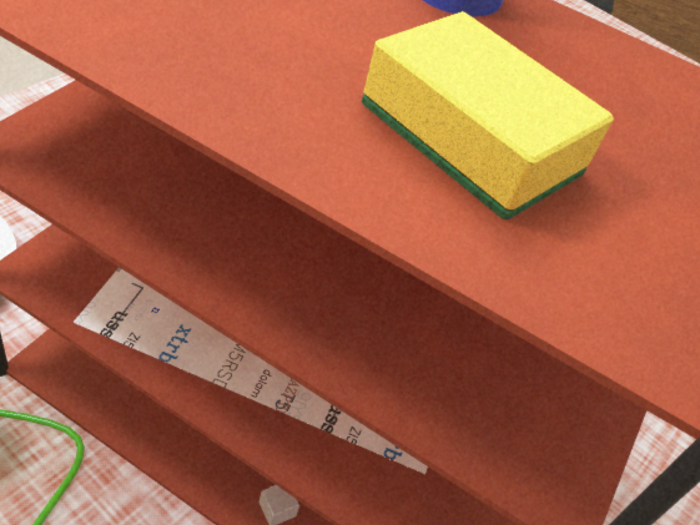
**Question:** What depth does the camera see the cube near [277, 505] at? Reply in plain English.
**Answer:** I'd say 64.7cm.

**Question:** Does the sponge near [484, 111] lie beyond 50cm of the camera?
**Answer:** no

**Question:** Measure how much further back the surface at [34, 393] is relative to the surface at [353, 126]. Reply in plain English.
**Answer:** Estimated 29.6cm.

**Question:** How far is the surface at [649, 255] from me, looking through this camera? Reply in plain English.
**Answer:** It's 38.5cm away.

**Question:** For my depth test, please say which of the surface at [116, 447] and the surface at [567, 67] is the farther object. Reply in plain English.
**Answer:** the surface at [116, 447]

